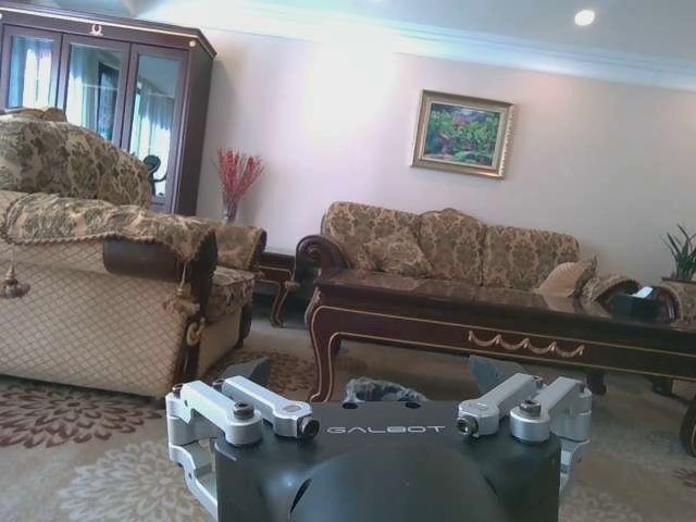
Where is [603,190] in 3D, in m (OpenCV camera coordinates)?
(2.145, -0.641, 3.578)

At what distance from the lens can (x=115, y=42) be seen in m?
3.108

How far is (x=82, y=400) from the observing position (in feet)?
4.655

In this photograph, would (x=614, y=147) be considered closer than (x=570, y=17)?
No

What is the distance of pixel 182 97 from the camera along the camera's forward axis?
3147 mm

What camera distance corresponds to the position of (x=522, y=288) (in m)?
3.180

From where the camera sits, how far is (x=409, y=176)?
11.762ft

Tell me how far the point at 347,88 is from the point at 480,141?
118.7cm

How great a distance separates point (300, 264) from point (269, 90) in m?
1.670

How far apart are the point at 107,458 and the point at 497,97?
3610 millimetres

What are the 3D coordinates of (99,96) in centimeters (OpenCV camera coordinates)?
(-187.9, -128.8, 320.1)

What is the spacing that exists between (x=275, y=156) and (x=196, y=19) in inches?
50.93

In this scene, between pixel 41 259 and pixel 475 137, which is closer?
pixel 41 259

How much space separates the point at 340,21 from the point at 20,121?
279.7 centimetres

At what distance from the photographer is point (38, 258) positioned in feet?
4.208

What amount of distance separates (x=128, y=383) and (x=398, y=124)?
2.898m

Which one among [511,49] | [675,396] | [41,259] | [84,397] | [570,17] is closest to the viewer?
[41,259]

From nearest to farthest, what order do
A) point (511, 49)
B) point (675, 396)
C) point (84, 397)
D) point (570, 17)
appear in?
1. point (84, 397)
2. point (675, 396)
3. point (570, 17)
4. point (511, 49)

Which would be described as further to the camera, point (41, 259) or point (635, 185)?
point (635, 185)

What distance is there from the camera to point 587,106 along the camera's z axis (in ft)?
11.606

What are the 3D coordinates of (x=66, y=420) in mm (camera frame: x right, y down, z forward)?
(-850, 463, 1280)

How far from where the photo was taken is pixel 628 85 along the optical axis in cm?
352.5

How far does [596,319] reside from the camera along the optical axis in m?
1.584
